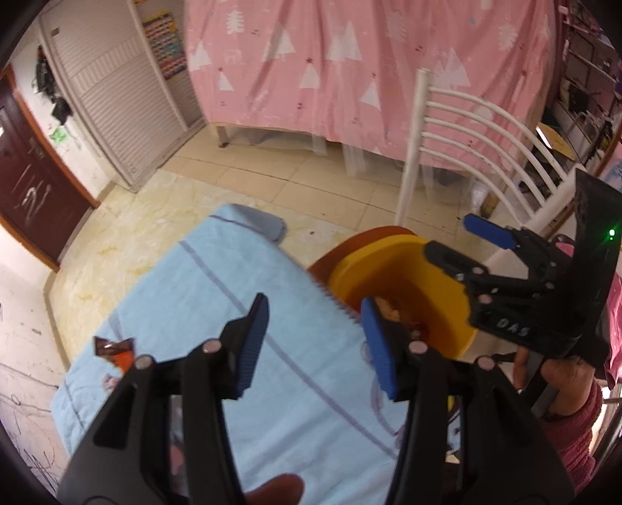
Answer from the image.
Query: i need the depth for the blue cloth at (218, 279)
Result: 26 centimeters
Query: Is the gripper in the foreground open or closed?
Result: It is open, with a wide gap between its fingers.
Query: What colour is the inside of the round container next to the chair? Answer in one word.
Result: Yellow
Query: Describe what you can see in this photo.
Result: A room is seen from above a surface covered in light fabric, with black gripper fingers in the foreground and a second gripper held by a hand at the right. A rounded bucket-like container and a white slatted chair back stand beyond the covered surface. Further back are a patterned hanging cloth, a tiled floor, a louvred door and a dark door.
